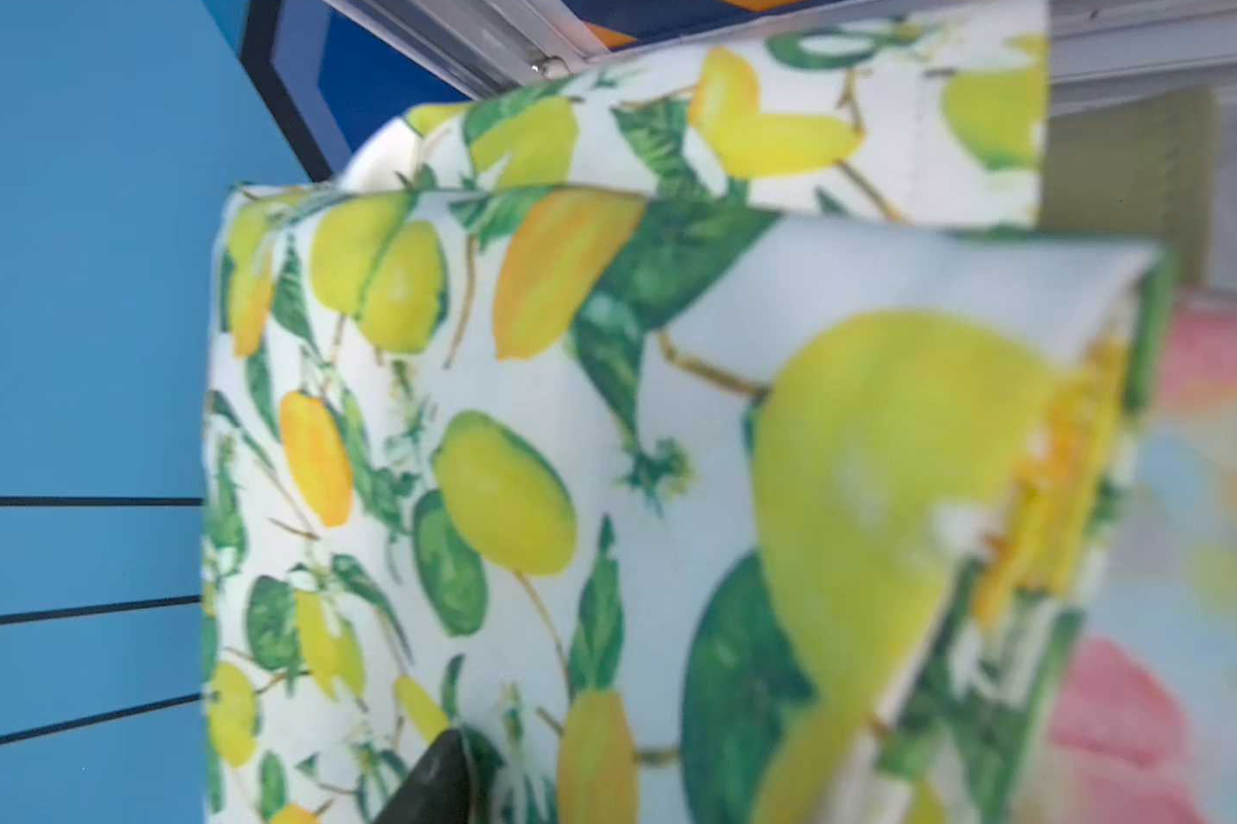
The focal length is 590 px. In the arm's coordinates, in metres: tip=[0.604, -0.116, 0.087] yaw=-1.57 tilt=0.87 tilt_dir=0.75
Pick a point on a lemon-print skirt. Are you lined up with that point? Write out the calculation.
Lemon-print skirt: pixel (668, 453)
Spot straight below the gripper: (611, 758)
Gap right in the picture: about 0.024 m
Gap up in the picture: about 0.044 m
Picture right, in the arm's axes = (cos(yaw), sin(yaw)) = (cos(-1.57), sin(-1.57)) = (0.001, -1.000)
Picture up, in the arm's axes = (-sin(yaw), cos(yaw)) = (1.000, 0.001)
Move = gap right * picture right + gap up * picture up = 0.024 * (0.001, -1.000) + 0.044 * (1.000, 0.001) = (0.044, -0.024) m
Goal = tip + move = (0.604, -0.116) + (0.044, -0.024) = (0.648, -0.140) m
Distance to move = sqrt(0.044^2 + (-0.024)^2) = 0.050 m
Lined up (within 0.02 m)? 0.050 >= 0.02, so no
